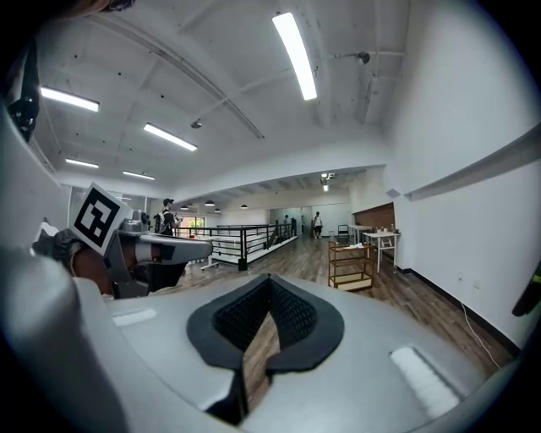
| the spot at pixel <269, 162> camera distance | 304.1 cm |
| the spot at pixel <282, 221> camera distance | 554.3 cm |
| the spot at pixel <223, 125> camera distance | 273.0 cm |
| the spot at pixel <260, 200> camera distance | 577.6 cm |
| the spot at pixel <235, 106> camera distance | 206.9 cm |
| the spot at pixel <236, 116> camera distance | 232.1 cm |
